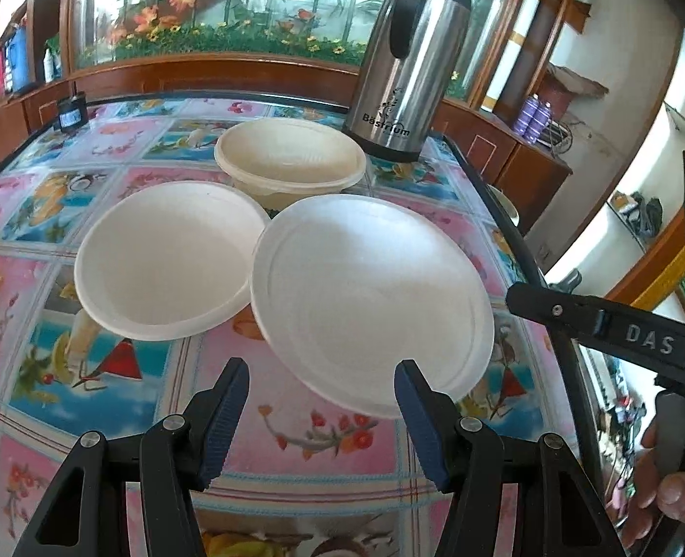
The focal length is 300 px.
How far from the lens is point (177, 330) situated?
0.126m

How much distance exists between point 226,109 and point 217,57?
73.7 cm

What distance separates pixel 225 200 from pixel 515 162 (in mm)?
1312

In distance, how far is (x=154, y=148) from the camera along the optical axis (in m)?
0.298

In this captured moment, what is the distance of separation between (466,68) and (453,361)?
1.363m

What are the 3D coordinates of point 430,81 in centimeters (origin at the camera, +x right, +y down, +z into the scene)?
(11.7, -25.5, 32.0)

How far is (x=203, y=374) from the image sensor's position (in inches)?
6.27

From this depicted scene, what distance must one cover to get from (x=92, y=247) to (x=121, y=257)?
2.4cm

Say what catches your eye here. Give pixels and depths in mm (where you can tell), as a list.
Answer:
- smaller white bowl [168,262]: 194 mm
- cream bowl [290,157]: 318 mm
- small dark jar [70,113]
- steel thermos jug [408,67]: 305 mm
- large white plate [368,297]: 199 mm

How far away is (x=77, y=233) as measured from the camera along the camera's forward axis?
0.192m

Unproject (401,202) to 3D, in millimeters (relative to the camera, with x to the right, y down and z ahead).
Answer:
(68, -86, 332)

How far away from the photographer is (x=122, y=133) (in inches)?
12.35

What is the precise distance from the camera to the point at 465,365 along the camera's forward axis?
6.10 inches

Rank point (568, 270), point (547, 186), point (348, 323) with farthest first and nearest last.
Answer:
point (547, 186)
point (568, 270)
point (348, 323)

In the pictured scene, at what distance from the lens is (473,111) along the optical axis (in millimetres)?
1068

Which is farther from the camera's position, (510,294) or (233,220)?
(233,220)

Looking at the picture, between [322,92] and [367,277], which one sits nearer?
[367,277]

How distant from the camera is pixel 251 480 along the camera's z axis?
129 millimetres
